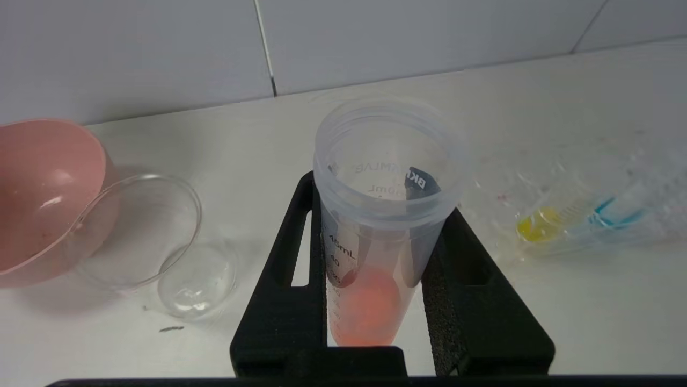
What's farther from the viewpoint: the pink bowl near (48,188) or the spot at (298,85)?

The spot at (298,85).

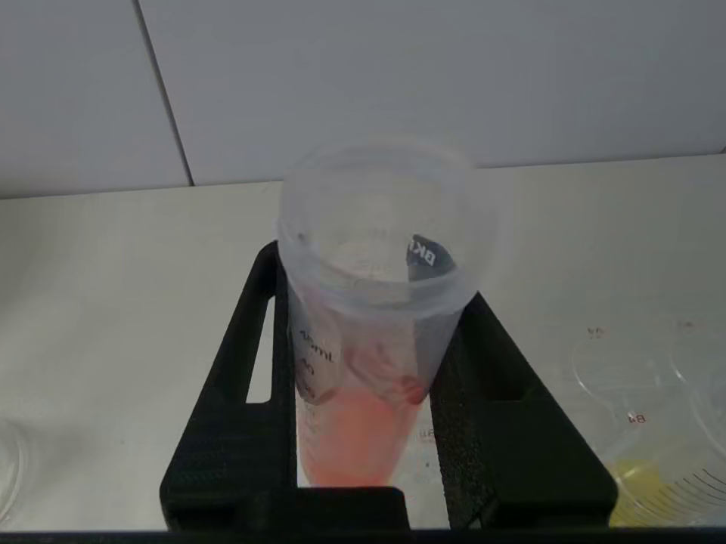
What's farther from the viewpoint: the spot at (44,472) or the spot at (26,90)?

The spot at (26,90).

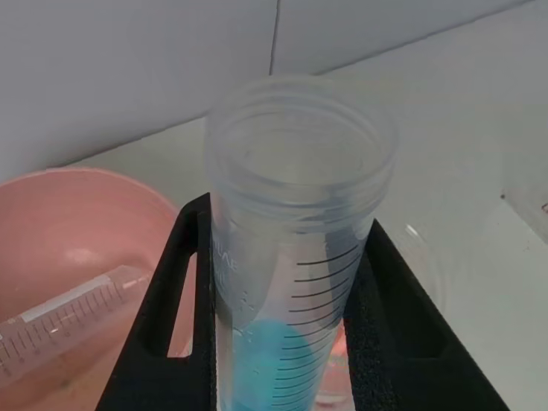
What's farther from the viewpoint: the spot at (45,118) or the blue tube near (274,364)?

The spot at (45,118).

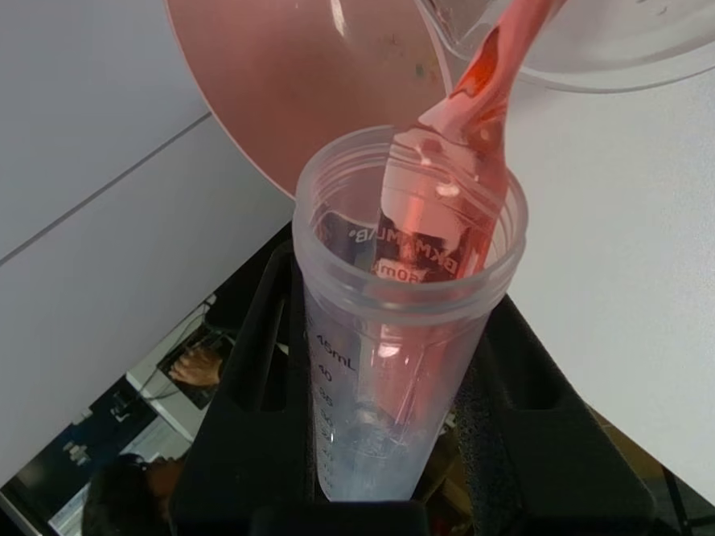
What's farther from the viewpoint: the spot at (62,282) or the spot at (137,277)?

The spot at (137,277).

